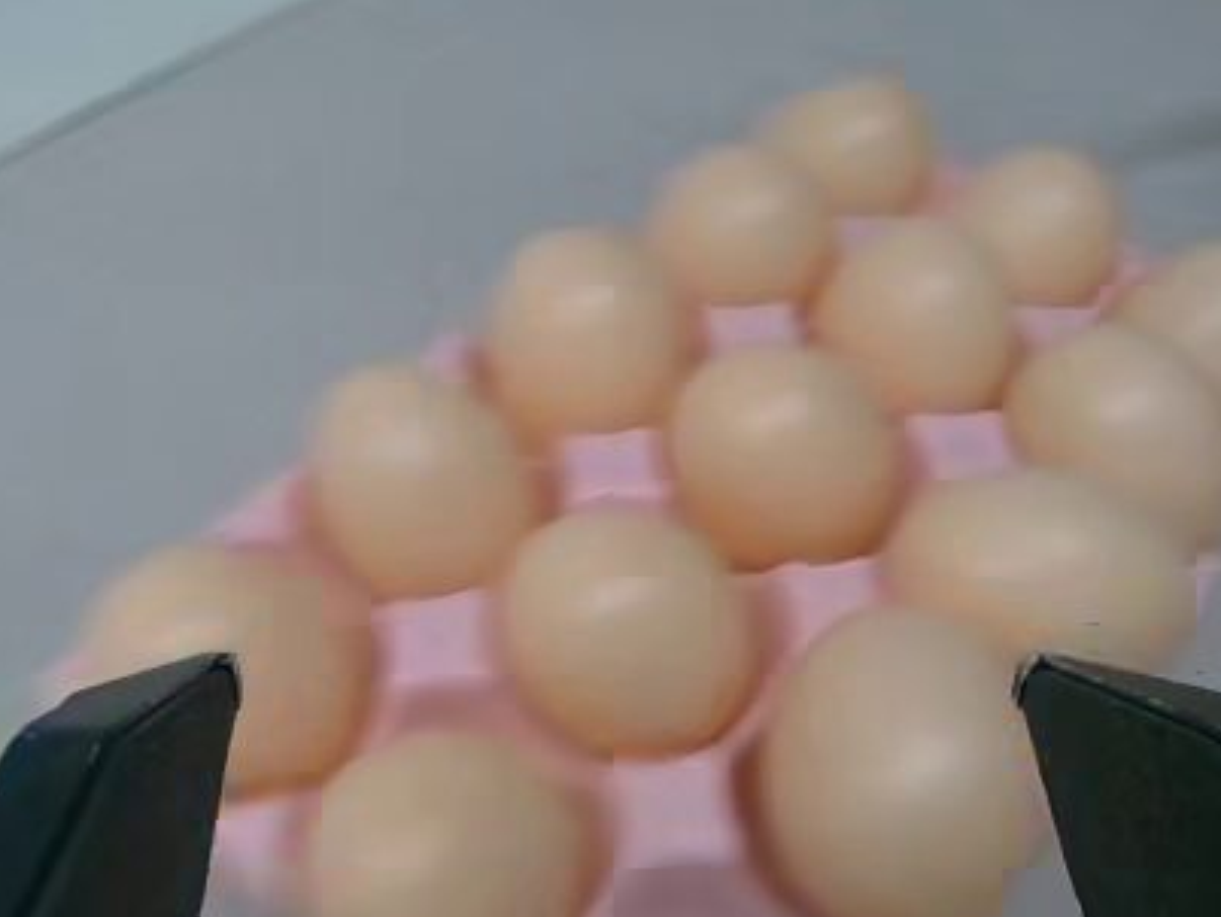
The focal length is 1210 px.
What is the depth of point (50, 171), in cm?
29.2
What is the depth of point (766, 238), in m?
0.225
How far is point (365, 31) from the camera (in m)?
0.335
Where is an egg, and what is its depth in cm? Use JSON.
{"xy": [782, 450], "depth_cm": 18.9}
